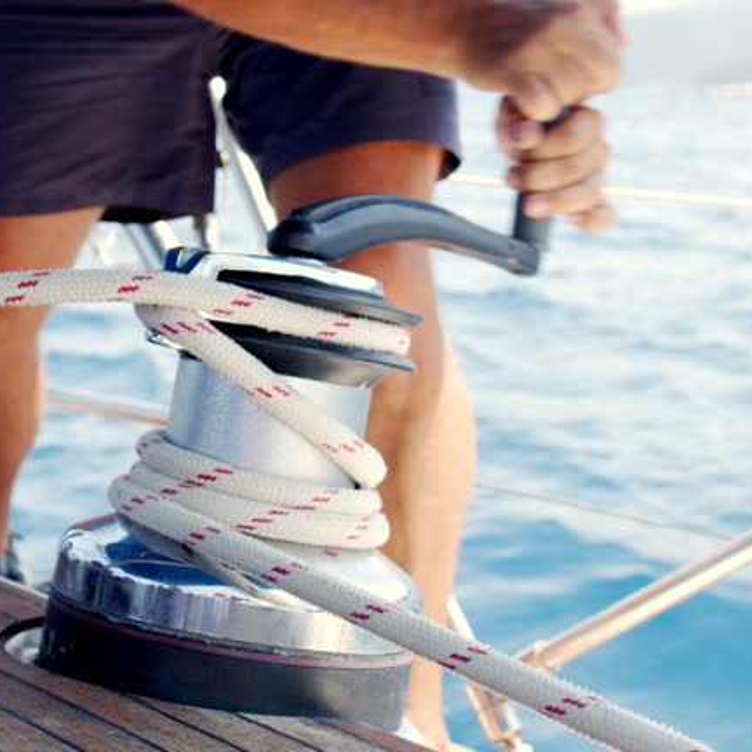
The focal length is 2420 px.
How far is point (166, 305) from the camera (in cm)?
141.4
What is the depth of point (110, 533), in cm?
148.6
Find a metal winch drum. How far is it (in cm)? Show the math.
Location: (220, 422)
Edge pixels: (178, 698), (382, 197)
Apparent span = sqrt((382 - 178)**2 + (698 - 197)**2) = 541 px
Actual span ~ 32.3 cm
Depth = focal length * actual span / apparent span = 2420 * 32.3 / 541 = 144.5 cm
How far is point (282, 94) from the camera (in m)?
2.077
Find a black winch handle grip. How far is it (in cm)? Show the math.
Location: (389, 227)
Edge pixels: (281, 223), (538, 255)
Apparent span = sqrt((538 - 281)**2 + (255 - 223)**2) = 259 px
Actual span ~ 16.1 cm
Depth = focal length * actual span / apparent span = 2420 * 16.1 / 259 = 150.4 cm
